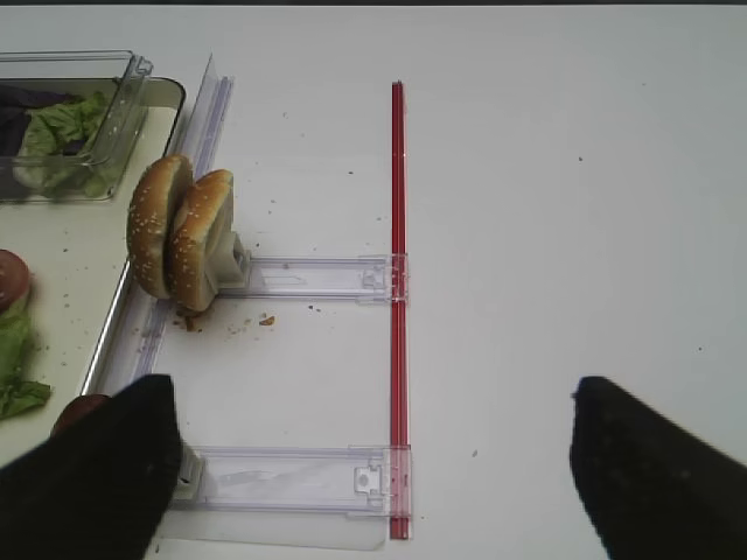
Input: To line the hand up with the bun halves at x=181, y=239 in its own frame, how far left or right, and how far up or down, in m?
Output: 0.110 m to the left and 0.034 m down
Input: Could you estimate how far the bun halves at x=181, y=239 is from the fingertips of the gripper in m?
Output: 0.241 m
